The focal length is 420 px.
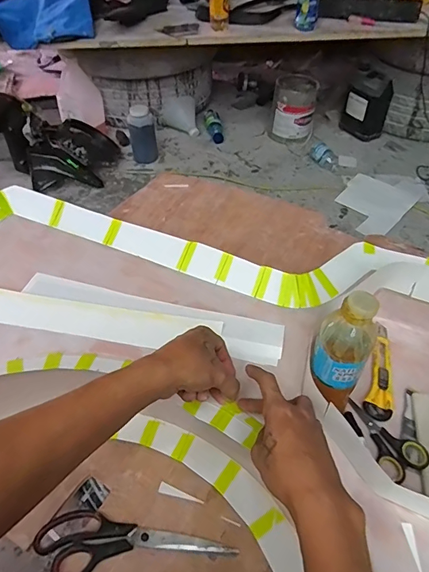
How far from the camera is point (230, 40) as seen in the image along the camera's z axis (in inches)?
50.40

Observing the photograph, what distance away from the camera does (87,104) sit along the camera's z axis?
5.406ft

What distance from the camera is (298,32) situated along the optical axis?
1274 millimetres

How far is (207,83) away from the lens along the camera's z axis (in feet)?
5.92

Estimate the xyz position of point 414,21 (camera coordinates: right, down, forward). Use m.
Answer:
(0.611, -0.806, 1.289)

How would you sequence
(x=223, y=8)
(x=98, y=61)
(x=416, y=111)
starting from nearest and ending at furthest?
(x=223, y=8)
(x=98, y=61)
(x=416, y=111)

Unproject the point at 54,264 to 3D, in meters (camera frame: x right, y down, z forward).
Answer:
(-0.246, -0.032, 0.651)

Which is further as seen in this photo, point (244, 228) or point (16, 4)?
point (16, 4)

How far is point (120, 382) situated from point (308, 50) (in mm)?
2399

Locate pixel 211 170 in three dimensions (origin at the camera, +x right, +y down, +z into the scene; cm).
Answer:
(-1.2, -42.7, 155.7)

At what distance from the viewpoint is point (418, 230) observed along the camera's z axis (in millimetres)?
1318

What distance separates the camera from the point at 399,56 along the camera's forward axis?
1.53 metres

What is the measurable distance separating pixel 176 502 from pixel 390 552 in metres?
0.27

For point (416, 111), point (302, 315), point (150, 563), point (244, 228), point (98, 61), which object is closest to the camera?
point (150, 563)

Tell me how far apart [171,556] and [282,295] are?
0.36 meters

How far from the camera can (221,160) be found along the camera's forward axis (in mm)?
1598

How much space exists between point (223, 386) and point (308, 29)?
1.24 metres

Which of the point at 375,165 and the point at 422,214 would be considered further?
the point at 375,165

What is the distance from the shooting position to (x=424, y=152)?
1622mm

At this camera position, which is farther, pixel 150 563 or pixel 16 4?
pixel 16 4

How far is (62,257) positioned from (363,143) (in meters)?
1.42

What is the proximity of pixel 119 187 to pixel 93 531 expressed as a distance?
1.19m

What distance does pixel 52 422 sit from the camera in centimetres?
31.2
